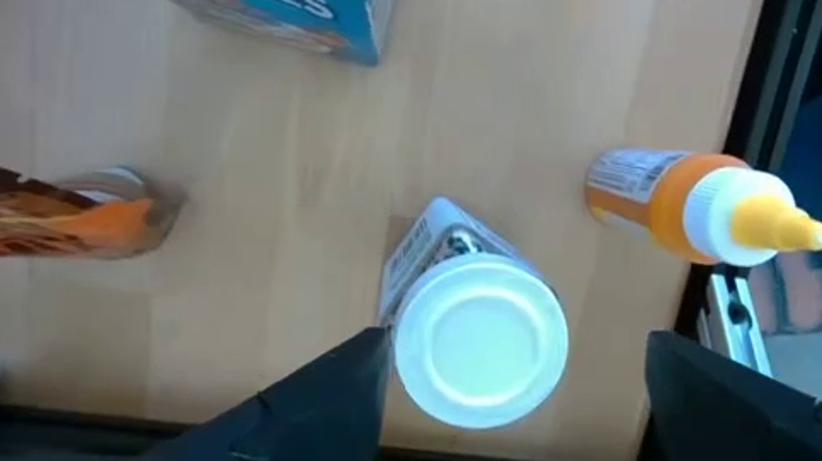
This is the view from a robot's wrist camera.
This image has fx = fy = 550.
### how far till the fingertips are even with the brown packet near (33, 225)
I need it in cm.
3.8

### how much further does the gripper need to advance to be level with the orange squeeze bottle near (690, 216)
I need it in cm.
6.0

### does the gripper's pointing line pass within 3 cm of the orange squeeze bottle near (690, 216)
Nope.

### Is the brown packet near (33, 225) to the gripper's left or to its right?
left

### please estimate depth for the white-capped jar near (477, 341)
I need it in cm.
13.9

